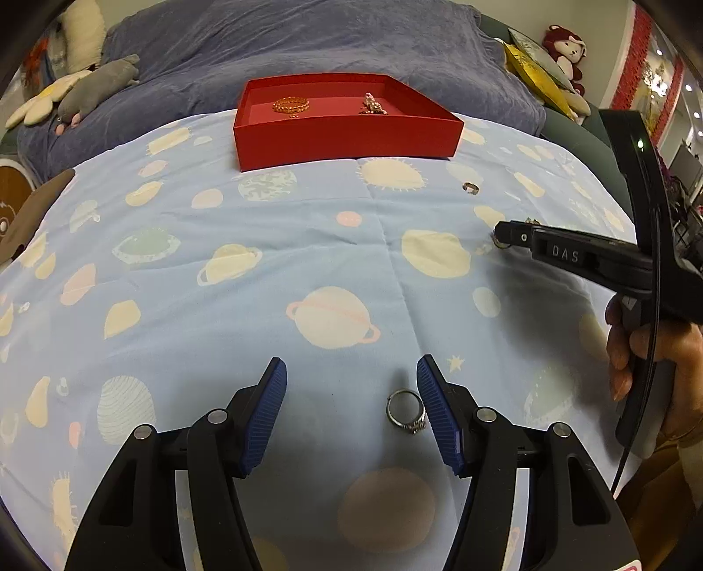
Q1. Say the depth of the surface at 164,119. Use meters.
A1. 0.554

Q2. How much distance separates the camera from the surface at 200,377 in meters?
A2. 0.124

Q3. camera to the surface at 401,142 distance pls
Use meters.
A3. 0.250

